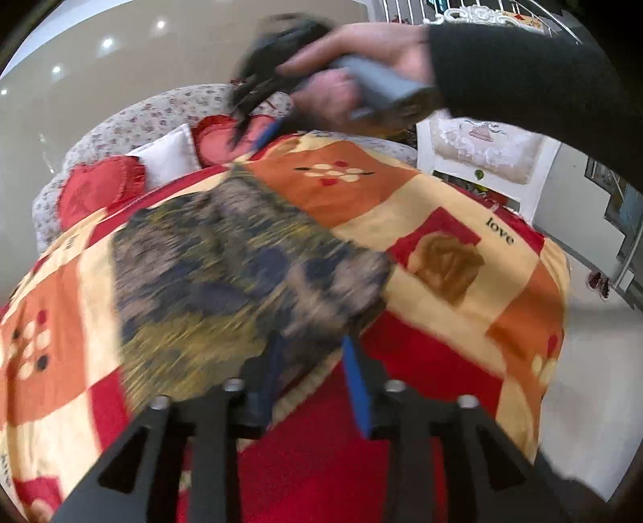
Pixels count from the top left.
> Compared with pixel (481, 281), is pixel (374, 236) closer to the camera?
no
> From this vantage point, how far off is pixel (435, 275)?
25.6 centimeters
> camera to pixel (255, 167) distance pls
40.8 centimeters
